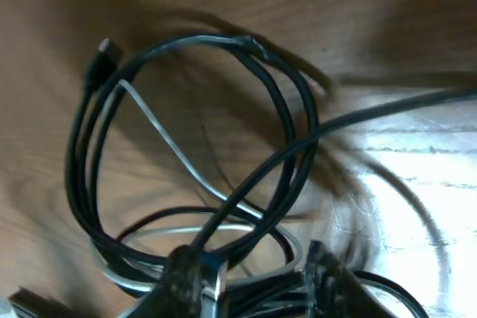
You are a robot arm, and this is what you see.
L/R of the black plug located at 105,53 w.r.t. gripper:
Left.
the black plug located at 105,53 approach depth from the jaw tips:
133 millimetres.
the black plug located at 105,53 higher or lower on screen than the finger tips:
Higher.
